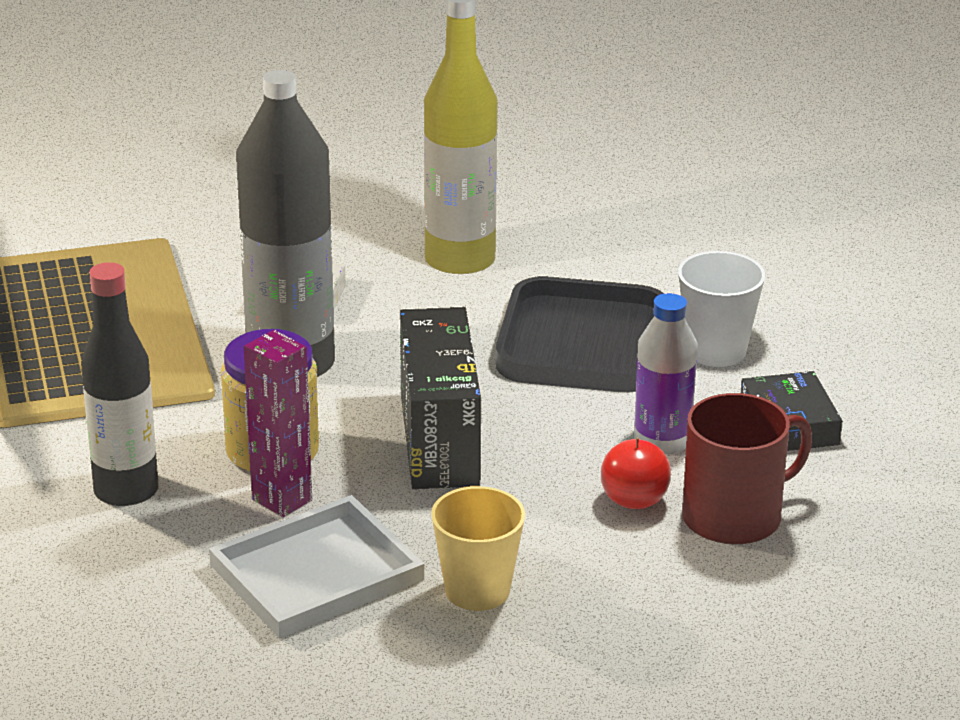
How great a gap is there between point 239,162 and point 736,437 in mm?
531

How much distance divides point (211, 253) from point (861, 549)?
32.03 inches

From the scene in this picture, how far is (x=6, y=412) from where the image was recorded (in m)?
2.319

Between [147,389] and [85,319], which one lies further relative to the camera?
[85,319]

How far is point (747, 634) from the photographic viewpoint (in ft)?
6.773

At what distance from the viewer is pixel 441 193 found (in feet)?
8.268

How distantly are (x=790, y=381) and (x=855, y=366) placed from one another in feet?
0.357

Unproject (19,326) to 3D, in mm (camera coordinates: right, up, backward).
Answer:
(-464, 34, -2448)

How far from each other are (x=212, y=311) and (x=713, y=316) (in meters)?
0.519

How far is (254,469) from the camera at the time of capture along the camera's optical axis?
2199mm

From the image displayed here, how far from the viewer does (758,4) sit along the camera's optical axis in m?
3.150

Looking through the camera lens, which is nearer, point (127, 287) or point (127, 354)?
point (127, 354)

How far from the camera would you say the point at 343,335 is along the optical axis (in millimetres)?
2463

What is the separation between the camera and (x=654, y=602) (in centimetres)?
210.0

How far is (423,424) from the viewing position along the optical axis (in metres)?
2.200

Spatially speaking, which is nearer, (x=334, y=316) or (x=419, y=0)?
(x=334, y=316)

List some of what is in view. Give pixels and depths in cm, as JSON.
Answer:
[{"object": "box", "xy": [440, 398], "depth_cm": 218.9}, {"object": "bottle", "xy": [286, 221], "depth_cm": 229.0}]

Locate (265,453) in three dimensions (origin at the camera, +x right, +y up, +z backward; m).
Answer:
(-0.192, -0.084, -2.176)
